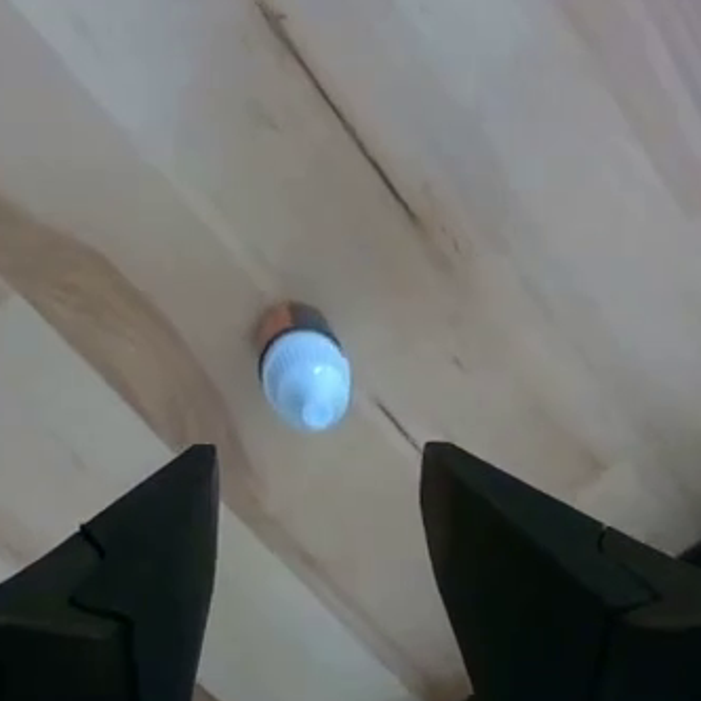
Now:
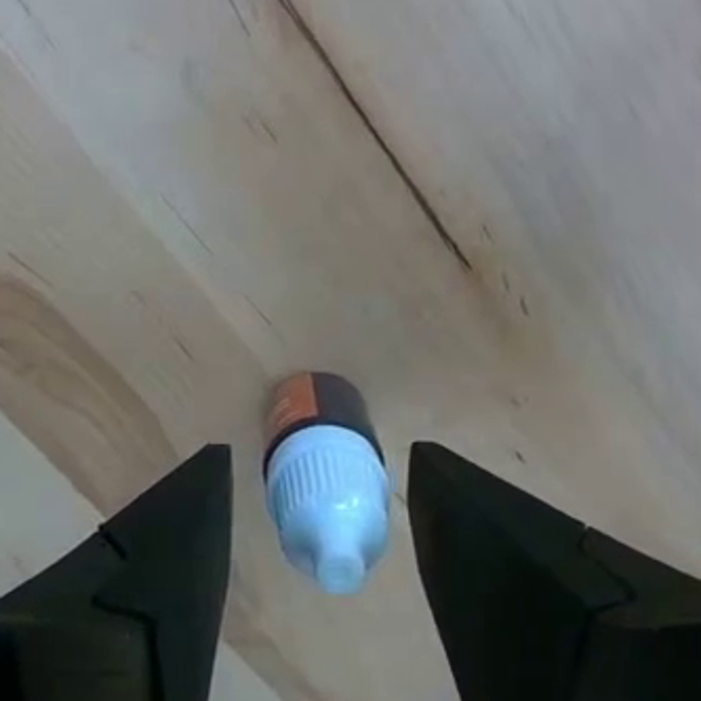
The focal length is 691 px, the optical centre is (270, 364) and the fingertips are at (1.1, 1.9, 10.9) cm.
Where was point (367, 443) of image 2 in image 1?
[332, 342]
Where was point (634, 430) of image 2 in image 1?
[544, 340]
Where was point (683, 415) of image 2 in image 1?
[579, 328]
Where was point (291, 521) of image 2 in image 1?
[282, 389]
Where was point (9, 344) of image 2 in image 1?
[71, 289]
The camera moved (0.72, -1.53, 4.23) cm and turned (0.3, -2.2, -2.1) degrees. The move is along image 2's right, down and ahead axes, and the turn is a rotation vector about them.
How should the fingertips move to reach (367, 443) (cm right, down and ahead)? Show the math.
Match in image 1: (332, 342)
Lens distortion: small
With the camera's turn undone = (332, 342) rotated by (-0.3, 2.2, 2.1) degrees = (360, 348)
Disparity in y = 348 - 443 = -95 px
Pixels from centre = 348 - 364 = -16 px
Depth = (focal length * move down - pixels from centre * move ahead) / disparity = (691 * (-1.53) - (-16) * 4.23) / (-95) = (-1057.23 - (-67.68)) / (-95) = -989.55 / (-95) = 10.4 cm
Right of the camera = (x - centre x) * depth / focal length = (367 - 270) * 10.4 / 691 = 1.5 cm
Down from the camera = (y - centre y) * depth / focal length = (443 - 364) * 10.4 / 691 = 1.2 cm
Offset = (right, down, depth) - fingertips = (1.5, 1.2, 10.4) - (1.1, 1.9, 10.9) = (0.4, -0.7, -0.5) cm
If I closed now, would that point be between the fingertips? yes
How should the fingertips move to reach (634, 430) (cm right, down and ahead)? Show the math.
Match in image 1: (544, 340)
Lens distortion: small
With the camera's turn undone = (544, 340) rotated by (-0.3, 2.2, 2.1) degrees = (576, 354)
Disparity in y = 354 - 430 = -76 px
Pixels from centre = 354 - 364 = -10 px
Depth = (focal length * move down - pixels from centre * move ahead) / disparity = (691 * (-1.53) - (-10) * 4.23) / (-76) = (-1057.23 - (-42.3)) / (-76) = -1014.93 / (-76) = 13.4 cm
Right of the camera = (x - centre x) * depth / focal length = (634 - 270) * 13.4 / 691 = 7.1 cm
Down from the camera = (y - centre y) * depth / focal length = (430 - 364) * 13.4 / 691 = 1.3 cm
Offset = (right, down, depth) - fingertips = (7.1, 1.3, 13.4) - (1.1, 1.9, 10.9) = (6.0, -0.6, 2.5) cm
If I closed now, would that point be between the fingertips? no
